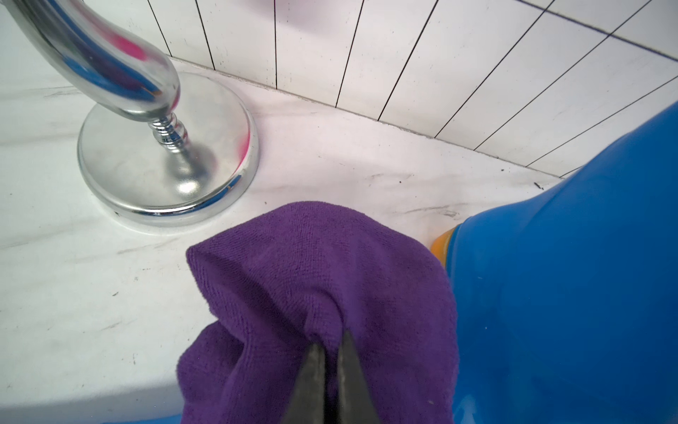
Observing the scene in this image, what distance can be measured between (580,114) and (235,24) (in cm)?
37.3

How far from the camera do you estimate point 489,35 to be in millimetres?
210

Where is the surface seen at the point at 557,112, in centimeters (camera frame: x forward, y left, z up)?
(25.6, -24.4, 10.0)

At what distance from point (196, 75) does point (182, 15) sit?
0.056 meters

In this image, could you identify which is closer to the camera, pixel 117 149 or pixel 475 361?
pixel 475 361

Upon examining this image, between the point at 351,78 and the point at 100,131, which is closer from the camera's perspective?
the point at 100,131

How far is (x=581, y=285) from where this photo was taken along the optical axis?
11.5 cm

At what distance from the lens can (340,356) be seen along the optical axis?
0.255 feet

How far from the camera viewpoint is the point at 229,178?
0.214 m

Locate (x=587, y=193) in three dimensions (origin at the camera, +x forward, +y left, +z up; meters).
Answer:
(0.124, -0.134, 0.009)

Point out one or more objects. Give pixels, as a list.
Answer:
- cloth (311,271)

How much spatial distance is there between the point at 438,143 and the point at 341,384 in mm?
295

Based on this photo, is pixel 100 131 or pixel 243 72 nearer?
pixel 100 131

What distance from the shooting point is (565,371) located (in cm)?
11.5

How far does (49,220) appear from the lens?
0.191 metres

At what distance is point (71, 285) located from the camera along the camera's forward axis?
179 millimetres

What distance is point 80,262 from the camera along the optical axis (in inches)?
7.28

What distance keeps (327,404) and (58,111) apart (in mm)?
330
